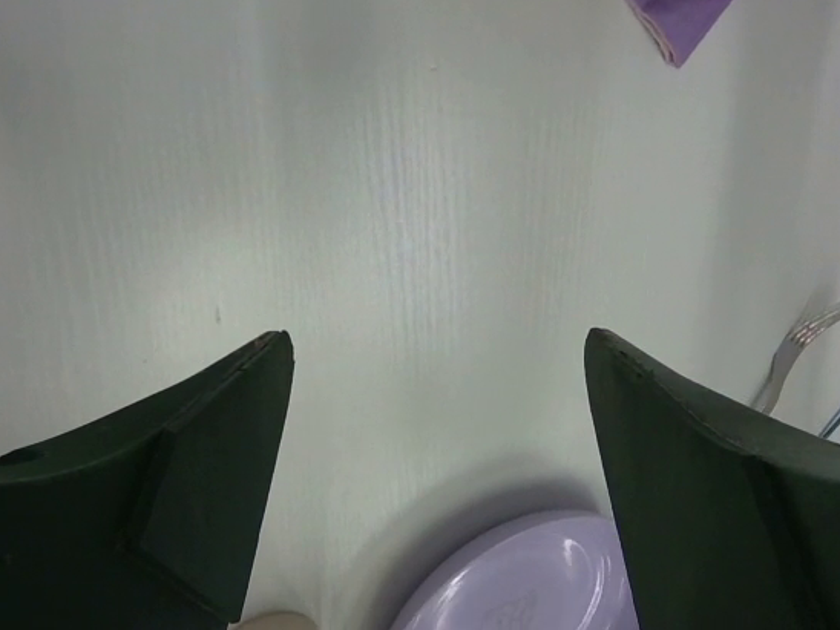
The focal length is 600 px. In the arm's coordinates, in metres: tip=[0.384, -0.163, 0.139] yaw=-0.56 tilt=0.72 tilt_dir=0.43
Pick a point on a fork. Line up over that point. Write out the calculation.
Fork: pixel (808, 327)
Spot straight below the gripper: (319, 242)
Gap right in the image: about 0.350 m
Gap up in the image: about -0.104 m
Image right, in the arm's axes = (cos(yaw), sin(yaw)) = (cos(-0.56), sin(-0.56)) = (0.847, -0.531)
Image up, in the arm's axes = (-sin(yaw), cos(yaw)) = (0.531, 0.847)
Move = gap right * image right + gap up * image up = 0.350 * (0.847, -0.531) + (-0.104) * (0.531, 0.847) = (0.241, -0.274) m
Target = tip + move = (0.384, -0.163) + (0.241, -0.274) = (0.625, -0.437) m
Distance to move = sqrt(0.241^2 + (-0.274)^2) = 0.365 m
Lined up before moving (within 0.02 m)? 0.365 >= 0.02, so no
